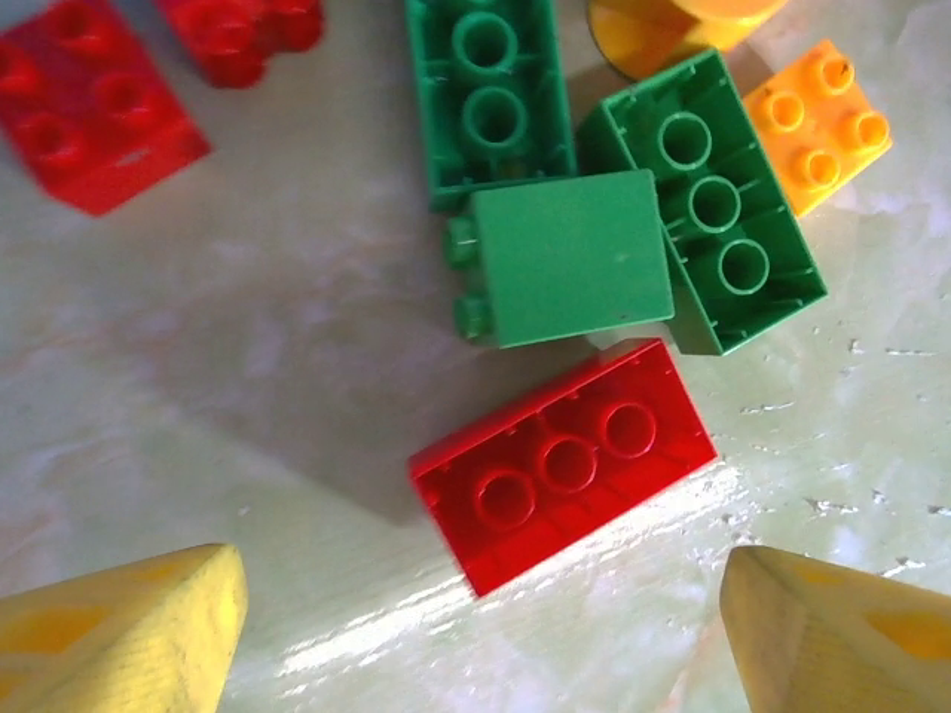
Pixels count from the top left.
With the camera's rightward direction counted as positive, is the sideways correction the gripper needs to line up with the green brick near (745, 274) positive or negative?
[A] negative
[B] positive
[B] positive
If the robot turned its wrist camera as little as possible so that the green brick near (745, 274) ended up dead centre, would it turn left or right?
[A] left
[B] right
[B] right
